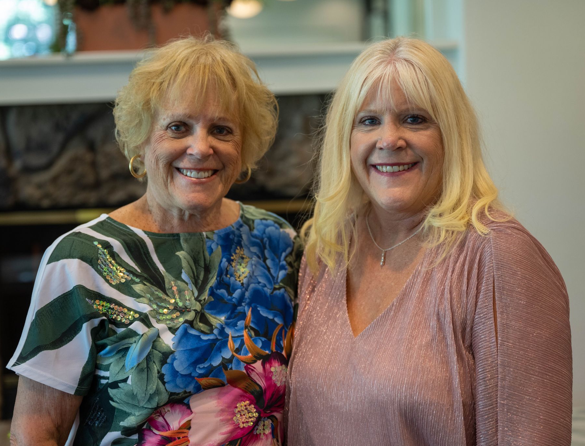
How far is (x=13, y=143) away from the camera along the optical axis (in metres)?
2.54

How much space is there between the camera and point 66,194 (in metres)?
2.61

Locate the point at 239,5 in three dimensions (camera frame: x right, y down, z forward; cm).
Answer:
(-26, -110, 288)

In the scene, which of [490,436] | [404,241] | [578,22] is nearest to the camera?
[490,436]

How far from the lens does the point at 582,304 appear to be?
7.46ft

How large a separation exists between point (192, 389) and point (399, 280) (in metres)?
0.50

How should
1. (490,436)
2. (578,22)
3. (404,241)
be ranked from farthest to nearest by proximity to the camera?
(578,22)
(404,241)
(490,436)

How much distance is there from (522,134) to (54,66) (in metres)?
1.93

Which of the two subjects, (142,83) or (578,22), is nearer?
(142,83)

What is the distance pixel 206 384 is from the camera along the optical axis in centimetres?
119

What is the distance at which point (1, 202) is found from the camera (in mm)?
2549

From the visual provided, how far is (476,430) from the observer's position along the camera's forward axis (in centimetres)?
111

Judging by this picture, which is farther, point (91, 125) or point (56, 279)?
point (91, 125)

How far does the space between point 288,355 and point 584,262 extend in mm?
1512

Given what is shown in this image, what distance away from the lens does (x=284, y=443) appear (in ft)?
4.39

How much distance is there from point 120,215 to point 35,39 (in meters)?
1.71

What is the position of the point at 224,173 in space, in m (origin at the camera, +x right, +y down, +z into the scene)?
(-0.15, -0.11, 1.30)

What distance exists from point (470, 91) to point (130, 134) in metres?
1.51

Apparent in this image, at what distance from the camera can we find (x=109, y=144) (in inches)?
102

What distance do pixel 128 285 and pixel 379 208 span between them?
0.60 metres

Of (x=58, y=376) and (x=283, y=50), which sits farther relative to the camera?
(x=283, y=50)

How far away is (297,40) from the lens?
2.99 metres

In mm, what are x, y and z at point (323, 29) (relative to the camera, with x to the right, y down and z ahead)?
(163, -1017, 3013)
